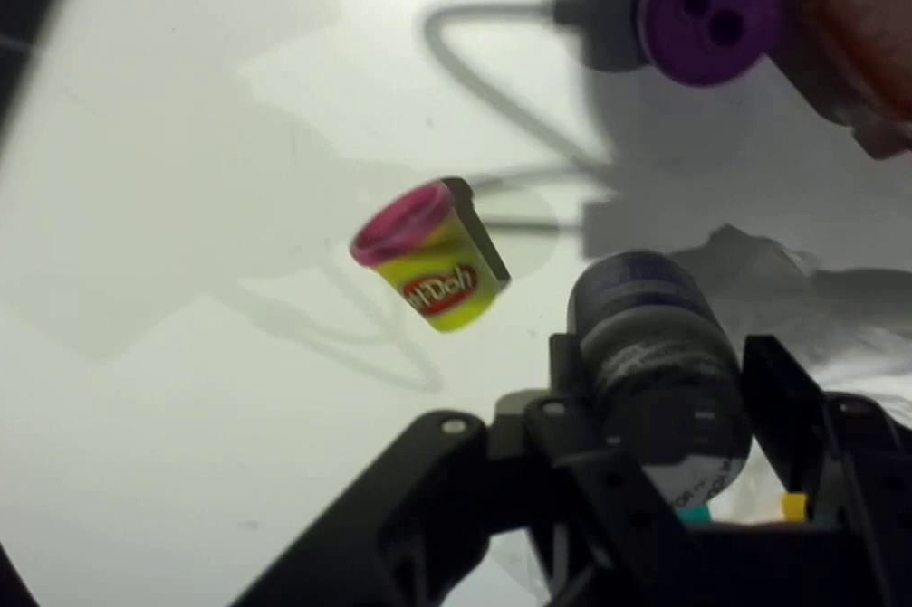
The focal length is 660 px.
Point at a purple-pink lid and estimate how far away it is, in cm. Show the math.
Pixel: (394, 232)
Edge pixels: (357, 261), (449, 191)
Span in pixels = sqrt((449 - 357)^2 + (261 - 191)^2) = 116 px
True span ≈ 4.9 cm
Distance from the camera = focal length * true span / span in pixels = 660 * 4.9 / 116 = 27.9 cm
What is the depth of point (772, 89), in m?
0.28
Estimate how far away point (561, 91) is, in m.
0.28
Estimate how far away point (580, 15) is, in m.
0.27
